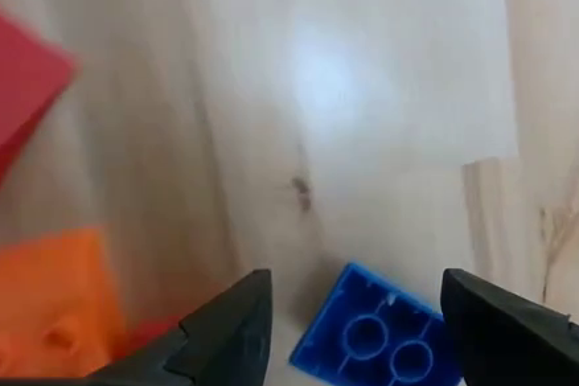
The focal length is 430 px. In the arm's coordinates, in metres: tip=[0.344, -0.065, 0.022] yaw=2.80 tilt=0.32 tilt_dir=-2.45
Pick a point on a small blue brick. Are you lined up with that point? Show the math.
Small blue brick: at (376, 349)
Going straight down, the gripper lands at: (354, 278)
Gap right in the picture ≈ 0.005 m
Gap up in the picture ≈ -0.020 m
Picture right, in the arm's axes = (cos(yaw), sin(yaw)) = (cos(2.80), sin(2.80)) = (-0.942, 0.335)
Picture up, in the arm's axes = (-sin(yaw), cos(yaw)) = (-0.335, -0.942)
Move = gap right · picture right + gap up · picture up = 0.005 · (-0.942, 0.335) + (-0.020) · (-0.335, -0.942) = (0.002, 0.021) m
Target = tip + move = (0.344, -0.065) + (0.002, 0.021) = (0.346, -0.044) m
Distance to move = √(0.002² + 0.021²) = 0.021 m
Lined up (within 0.02 m)? 0.021 ≥ 0.02, so no
